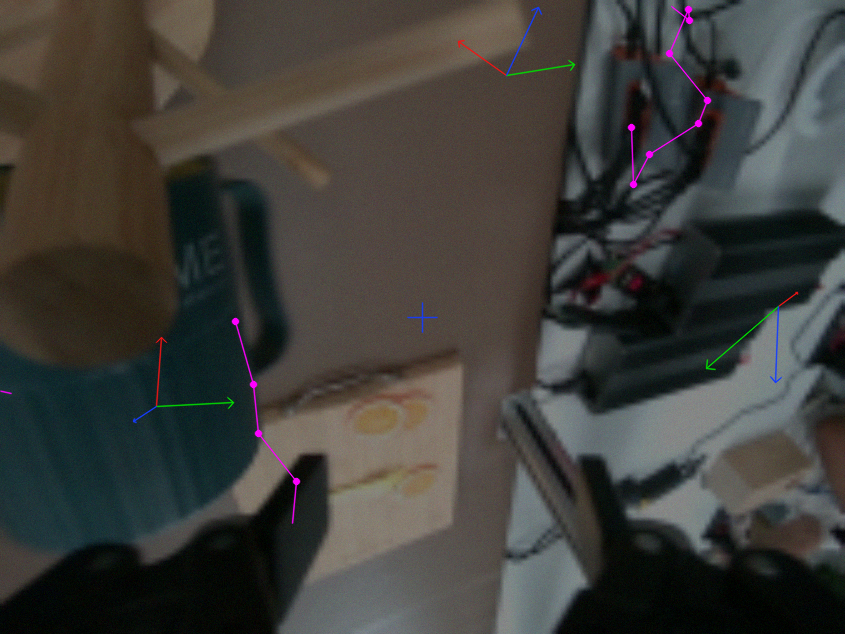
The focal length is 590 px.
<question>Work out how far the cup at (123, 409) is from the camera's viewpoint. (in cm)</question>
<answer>14.6 centimeters.</answer>
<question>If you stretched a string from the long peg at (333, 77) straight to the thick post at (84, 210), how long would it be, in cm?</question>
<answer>4.9 centimeters.</answer>
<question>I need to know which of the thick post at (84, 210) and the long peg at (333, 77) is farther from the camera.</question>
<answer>The long peg.</answer>
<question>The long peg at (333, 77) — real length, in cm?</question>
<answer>7.6 centimeters.</answer>
